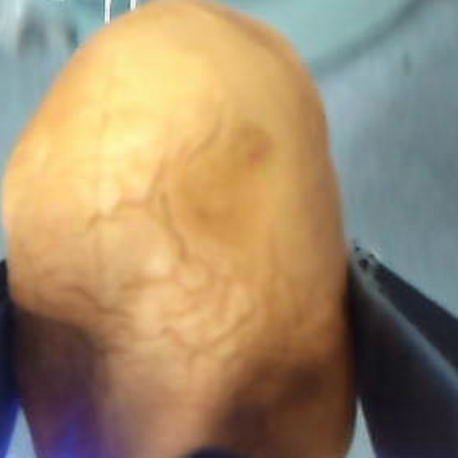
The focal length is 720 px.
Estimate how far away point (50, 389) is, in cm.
9.9
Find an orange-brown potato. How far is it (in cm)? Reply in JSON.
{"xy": [173, 216], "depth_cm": 9.3}
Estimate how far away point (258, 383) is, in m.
0.094
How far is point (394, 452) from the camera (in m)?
0.104
